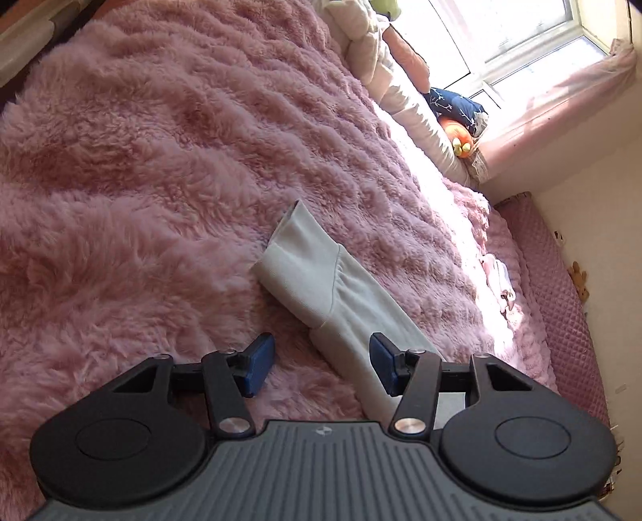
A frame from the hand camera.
Q: Along the viewing direction, how far away is point [269, 15]?
a. 18 centimetres b. 9 centimetres c. 4 centimetres d. 36 centimetres
A: d
Q: Kindly provide the distance between point [233, 454] and point [256, 111].
a. 45 centimetres b. 28 centimetres
A: b
Q: Let me know the depth of point [76, 271].
a. 5 centimetres b. 3 centimetres c. 9 centimetres d. 16 centimetres
A: c
